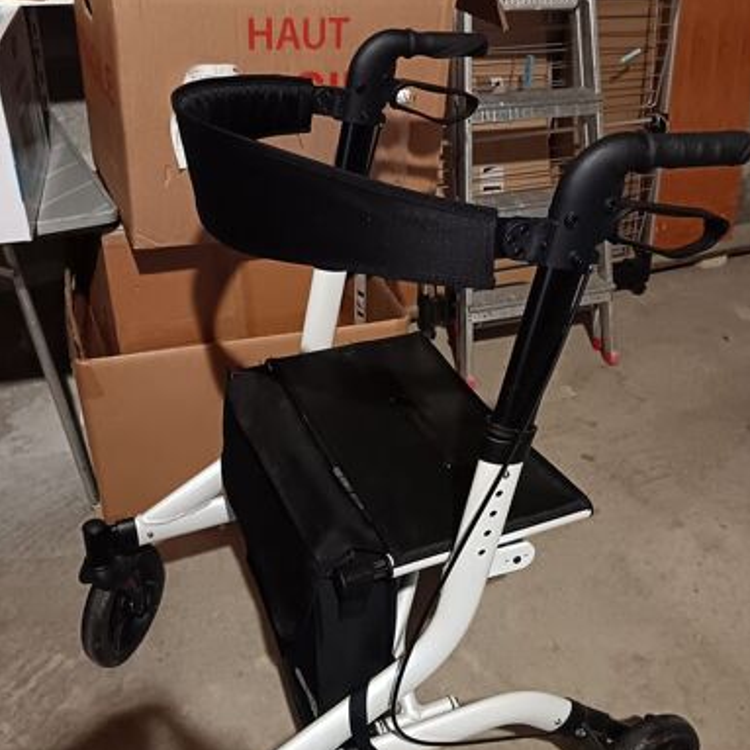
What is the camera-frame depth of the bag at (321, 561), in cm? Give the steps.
Edge pixels: (254, 367), (361, 686)
Physical size across the line of sight ≈ 43.6 cm
Apparent size = √((361 - 254)² + (686 - 367)²) = 336 px
Focal length ≈ 870 px
Distance from the camera = focal length × physical size / apparent size = 870 × 43.6 / 336 = 112.9 cm
